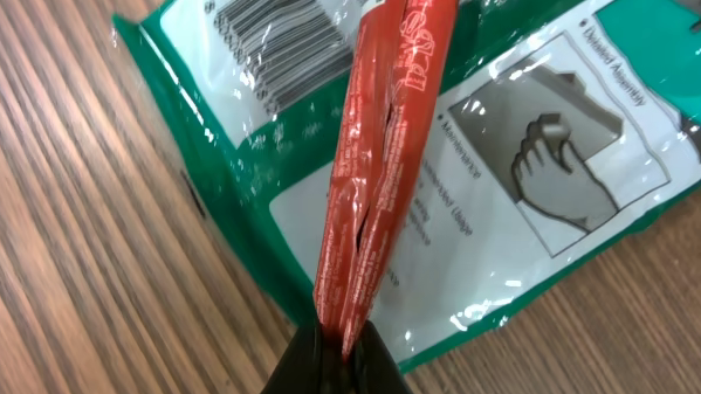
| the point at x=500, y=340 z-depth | 11.7 cm |
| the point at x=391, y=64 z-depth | 9.0 cm |
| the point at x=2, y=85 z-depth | 13.3 cm |
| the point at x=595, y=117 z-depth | 10.5 cm |
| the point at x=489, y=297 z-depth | 10.5 cm |
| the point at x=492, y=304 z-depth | 10.5 cm |
